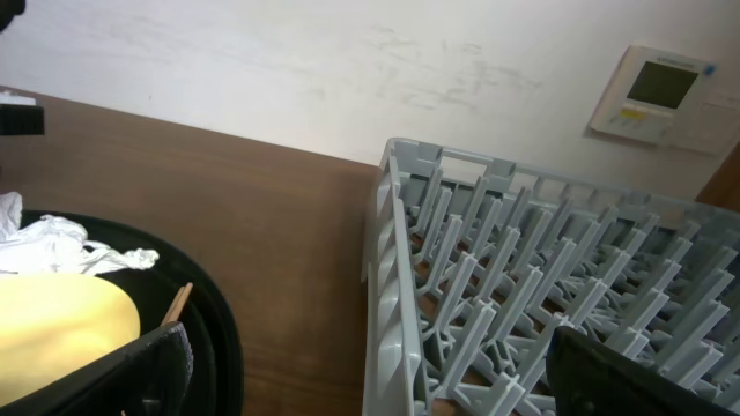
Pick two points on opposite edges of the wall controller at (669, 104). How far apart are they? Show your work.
Physical size ~ 13.0 cm
Edge pixels: (661, 144), (681, 55)
Size in the image = sqrt((681 - 661)**2 + (144 - 55)**2) = 91 px
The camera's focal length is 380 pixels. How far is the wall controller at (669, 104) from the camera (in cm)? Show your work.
Depth = focal length * physical size / size in the image = 380 * 13.0 / 91 = 54.3 cm
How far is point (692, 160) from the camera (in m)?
0.60
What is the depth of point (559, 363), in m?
0.09
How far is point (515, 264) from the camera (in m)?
0.43
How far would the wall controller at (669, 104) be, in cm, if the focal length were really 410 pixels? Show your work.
Depth = focal length * physical size / size in the image = 410 * 13.0 / 91 = 58.6 cm
